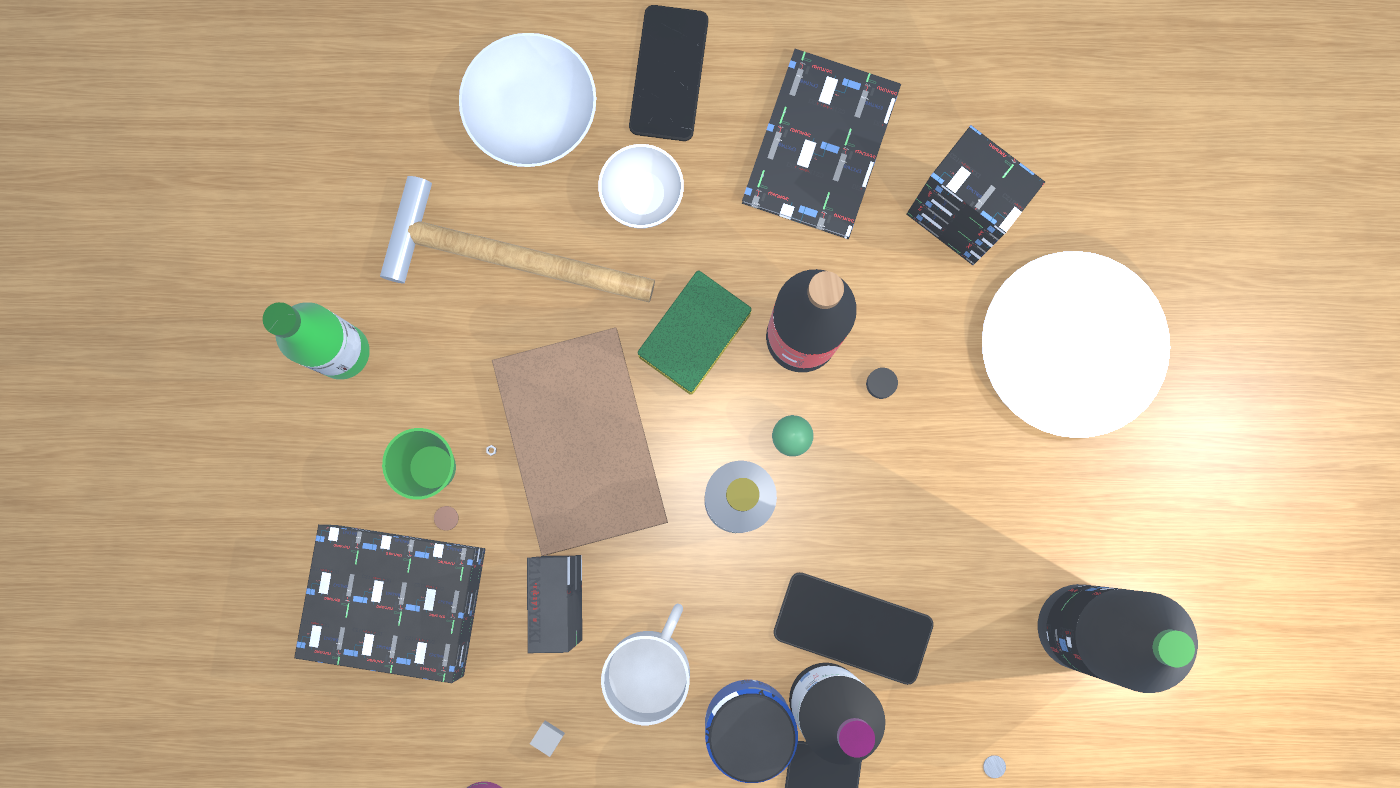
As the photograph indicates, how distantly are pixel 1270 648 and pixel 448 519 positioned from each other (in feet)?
2.83

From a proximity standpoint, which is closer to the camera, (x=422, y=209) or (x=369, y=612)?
(x=369, y=612)

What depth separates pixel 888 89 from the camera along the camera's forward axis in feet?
5.15

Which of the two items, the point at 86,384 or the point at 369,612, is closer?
the point at 369,612

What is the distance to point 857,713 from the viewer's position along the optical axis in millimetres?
1280

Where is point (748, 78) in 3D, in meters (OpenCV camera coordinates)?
(0.052, -0.339, 1.586)

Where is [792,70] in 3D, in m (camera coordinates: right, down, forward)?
(0.099, -0.345, 1.572)

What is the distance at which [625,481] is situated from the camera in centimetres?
151.9

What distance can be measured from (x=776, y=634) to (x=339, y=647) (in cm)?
43.8

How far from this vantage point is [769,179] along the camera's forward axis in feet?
5.12

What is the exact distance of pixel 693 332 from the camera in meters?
1.52

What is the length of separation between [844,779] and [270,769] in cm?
58.8

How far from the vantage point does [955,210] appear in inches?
56.82

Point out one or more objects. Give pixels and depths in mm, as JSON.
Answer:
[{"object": "ball", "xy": [792, 435], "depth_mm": 1505}, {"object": "box", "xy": [579, 441], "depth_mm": 1523}]

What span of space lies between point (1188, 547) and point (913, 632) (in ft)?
0.99

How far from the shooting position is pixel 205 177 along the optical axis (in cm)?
157.5

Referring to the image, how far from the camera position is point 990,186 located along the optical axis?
1402 mm

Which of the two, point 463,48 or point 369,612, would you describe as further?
point 463,48
